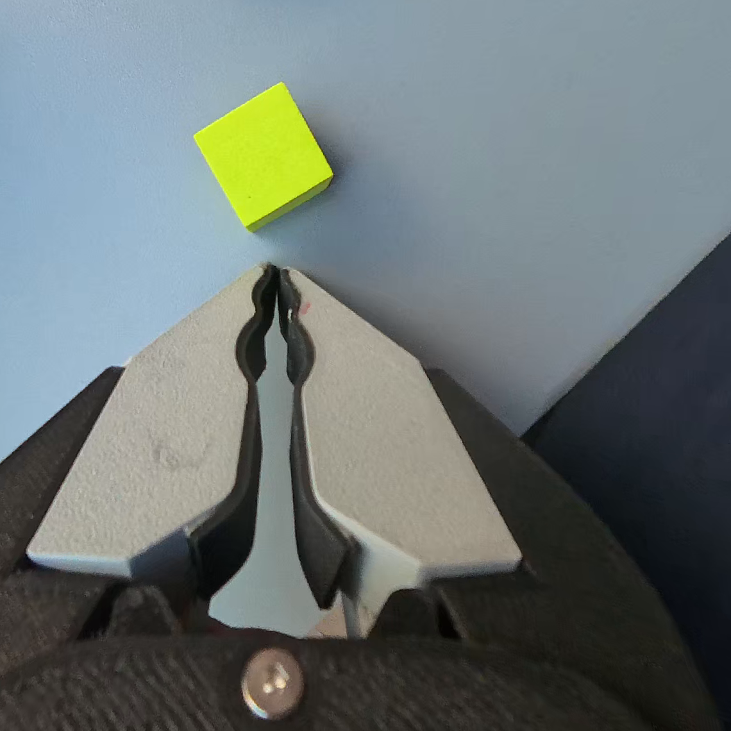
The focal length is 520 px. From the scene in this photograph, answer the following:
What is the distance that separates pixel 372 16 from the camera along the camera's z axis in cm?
14.1

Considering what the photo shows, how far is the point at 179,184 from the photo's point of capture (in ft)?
0.460

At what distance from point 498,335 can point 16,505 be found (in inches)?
5.29

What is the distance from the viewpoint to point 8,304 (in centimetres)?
13.8

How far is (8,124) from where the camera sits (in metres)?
0.128

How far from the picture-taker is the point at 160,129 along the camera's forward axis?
0.136 metres

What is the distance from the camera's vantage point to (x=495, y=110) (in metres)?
0.152

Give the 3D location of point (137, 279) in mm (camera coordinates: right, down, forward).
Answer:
(-69, -26, 143)

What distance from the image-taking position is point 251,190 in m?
0.121

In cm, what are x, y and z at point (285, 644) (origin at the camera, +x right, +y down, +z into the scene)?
(-0.9, 2.8, 5.5)

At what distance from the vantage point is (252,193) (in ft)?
0.398

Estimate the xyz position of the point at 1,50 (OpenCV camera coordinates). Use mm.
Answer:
(-104, -90, 124)

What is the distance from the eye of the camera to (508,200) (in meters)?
0.157
